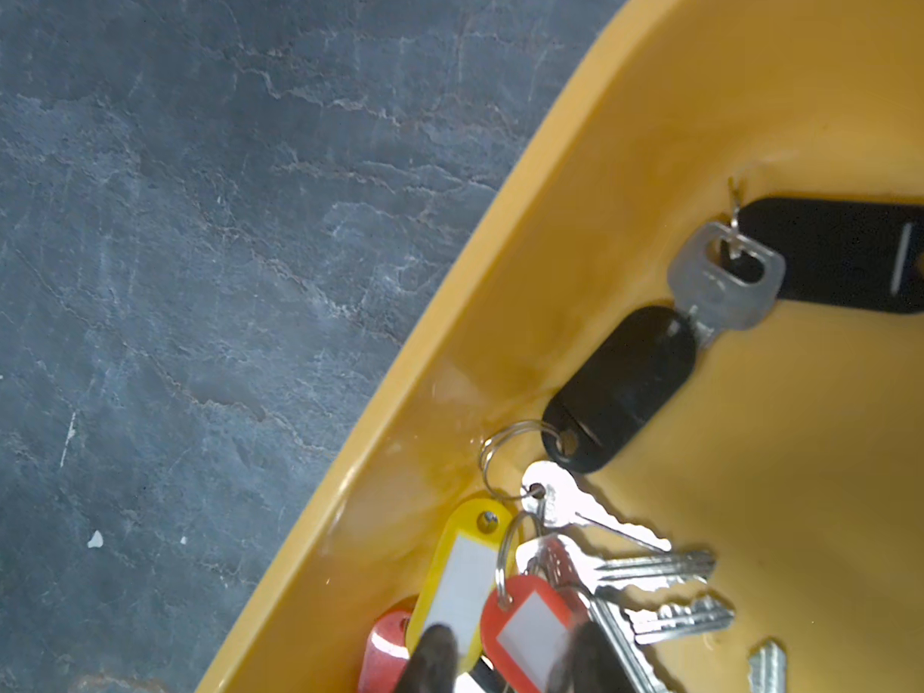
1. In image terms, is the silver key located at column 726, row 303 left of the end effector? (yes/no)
No.
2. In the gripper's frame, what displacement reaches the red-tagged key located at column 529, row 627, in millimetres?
Right: 3 millimetres / down: 28 millimetres / forward: 22 millimetres.
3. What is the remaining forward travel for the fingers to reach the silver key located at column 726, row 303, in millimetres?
Roughly 53 millimetres.
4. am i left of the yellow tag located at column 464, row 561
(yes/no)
No.
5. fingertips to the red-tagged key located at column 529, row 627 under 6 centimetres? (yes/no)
Yes.
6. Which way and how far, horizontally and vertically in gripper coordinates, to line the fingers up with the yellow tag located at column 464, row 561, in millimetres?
Left: 15 millimetres / down: 28 millimetres.
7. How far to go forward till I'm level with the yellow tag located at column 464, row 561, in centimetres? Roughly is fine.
Roughly 4 centimetres.
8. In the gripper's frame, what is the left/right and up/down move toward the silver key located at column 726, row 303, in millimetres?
Right: 51 millimetres / up: 41 millimetres.
